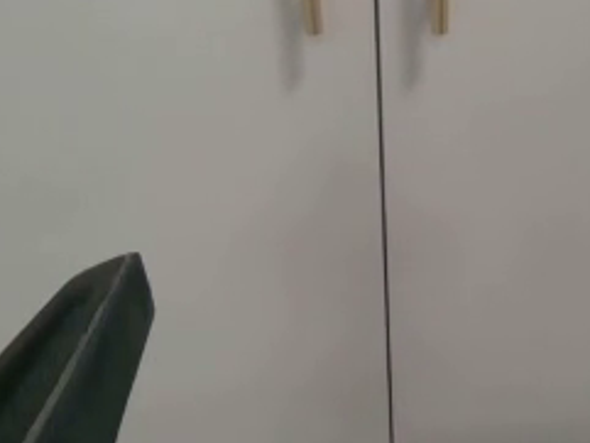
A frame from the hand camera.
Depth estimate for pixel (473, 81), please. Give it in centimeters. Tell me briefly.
Estimated at 55.5 cm.
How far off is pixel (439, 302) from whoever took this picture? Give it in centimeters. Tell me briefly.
It's 66.0 cm away.
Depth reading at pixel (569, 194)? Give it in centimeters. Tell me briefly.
Somewhere near 59.1 cm.
